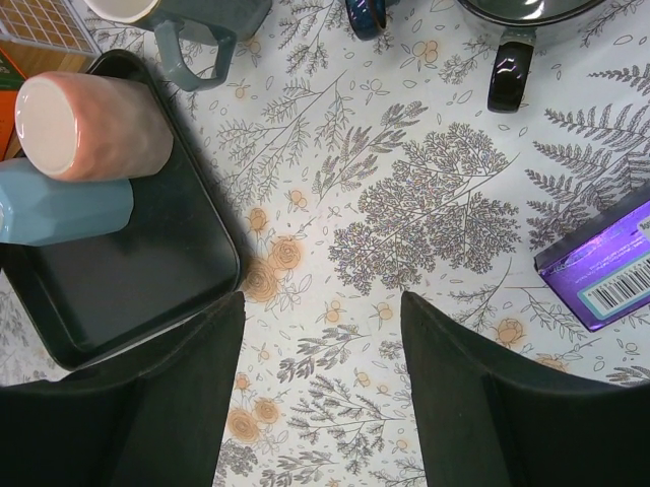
Query: Which piece, left or right, would the handle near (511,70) land in if the picture were sliced top to bottom at a point between the handle and the pink ceramic mug near (86,127)?
Result: Right
Query: If a rail moved the gripper sideways until it reached the handle, would it carry the gripper right or left in the camera image?
Result: Right
Query: Which direction, right or left, is a sideways-moving arm going if it passes over the pink ceramic mug near (86,127) before the dark grey-green mug near (210,22)?
Result: Right
